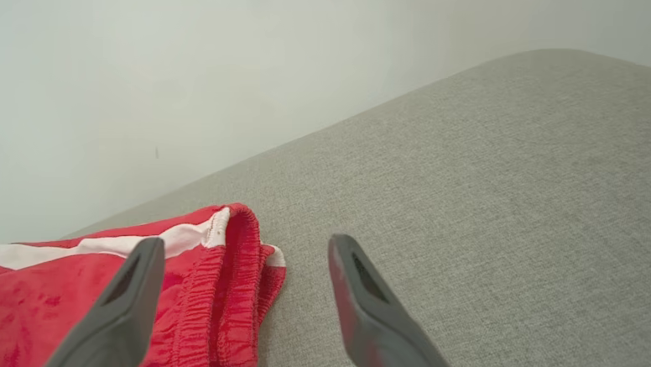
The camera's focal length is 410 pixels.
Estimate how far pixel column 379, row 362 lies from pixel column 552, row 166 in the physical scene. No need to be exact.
It's about 24 cm.
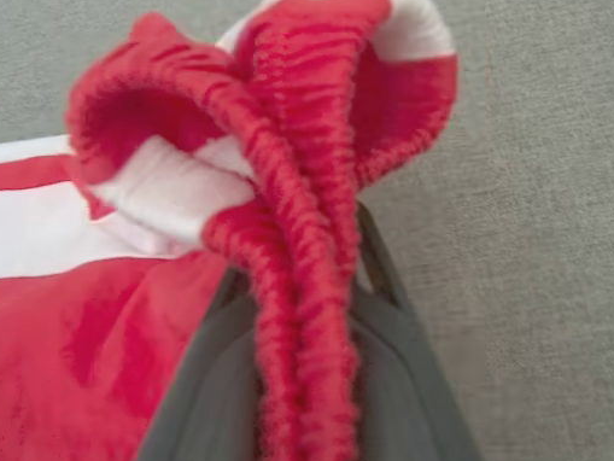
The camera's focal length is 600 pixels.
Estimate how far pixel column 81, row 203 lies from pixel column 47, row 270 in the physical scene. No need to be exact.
It's about 3 cm.
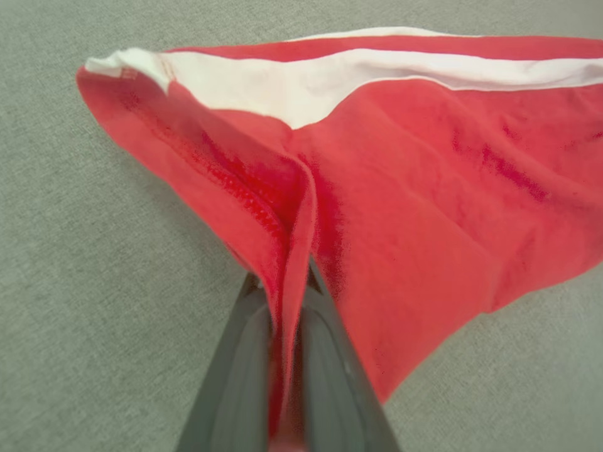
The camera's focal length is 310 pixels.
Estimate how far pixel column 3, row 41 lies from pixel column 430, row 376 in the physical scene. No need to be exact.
It's about 28 cm.
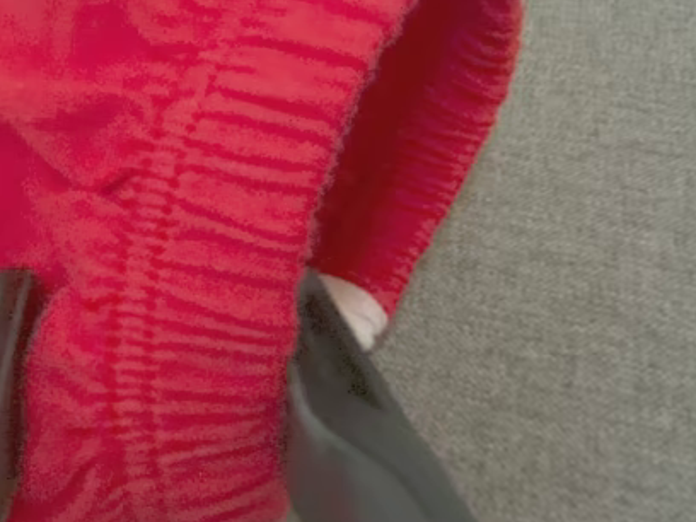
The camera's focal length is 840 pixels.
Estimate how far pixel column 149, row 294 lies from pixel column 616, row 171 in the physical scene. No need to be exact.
It's about 10 cm.
